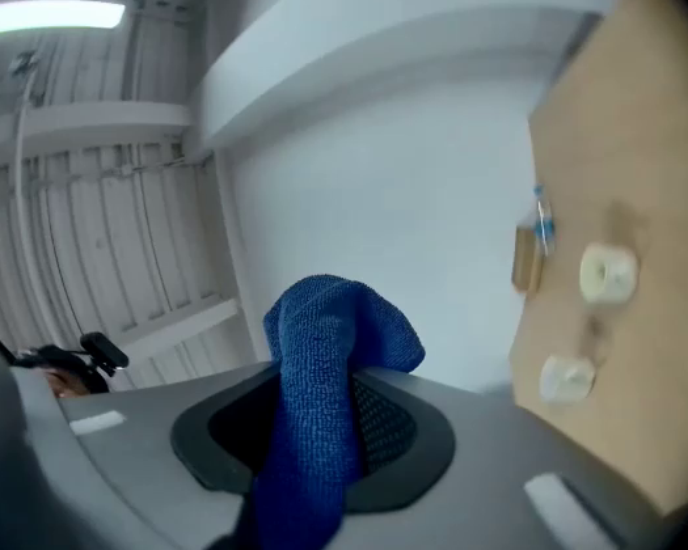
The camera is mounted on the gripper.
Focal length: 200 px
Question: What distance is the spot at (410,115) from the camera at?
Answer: 27 inches

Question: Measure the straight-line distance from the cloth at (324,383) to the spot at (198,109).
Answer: 73 inches

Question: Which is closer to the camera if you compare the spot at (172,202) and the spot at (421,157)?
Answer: the spot at (421,157)

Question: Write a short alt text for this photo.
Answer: Blue cloth held by a robot gripper

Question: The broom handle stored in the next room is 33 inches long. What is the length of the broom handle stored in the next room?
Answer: The broom handle is 33 inches long.

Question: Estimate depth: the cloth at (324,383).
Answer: 3 inches

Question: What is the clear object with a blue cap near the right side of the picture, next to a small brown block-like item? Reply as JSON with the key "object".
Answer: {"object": "plastic bottle"}

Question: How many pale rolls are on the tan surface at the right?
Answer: There are two pale rolls on the tan surface.

